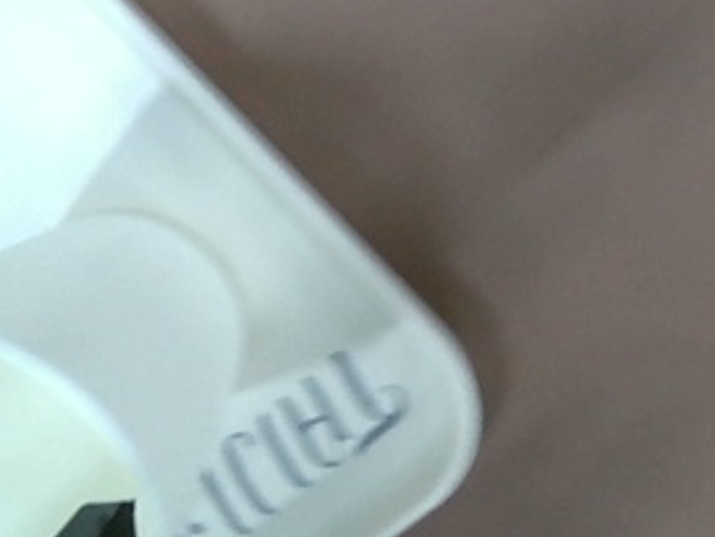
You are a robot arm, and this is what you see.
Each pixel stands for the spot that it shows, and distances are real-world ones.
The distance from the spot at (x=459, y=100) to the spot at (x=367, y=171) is 0.028 meters.
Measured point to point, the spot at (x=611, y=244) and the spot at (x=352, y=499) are 0.094 meters apart.
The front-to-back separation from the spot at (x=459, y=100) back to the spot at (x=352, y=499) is 0.040 meters.
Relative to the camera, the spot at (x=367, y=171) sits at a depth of 0.241 meters.
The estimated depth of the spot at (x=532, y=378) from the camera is 0.255 meters.
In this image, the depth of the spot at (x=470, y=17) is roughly 0.223 meters.
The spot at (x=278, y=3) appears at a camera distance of 0.230 meters.
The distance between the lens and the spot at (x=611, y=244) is 0.237 meters.
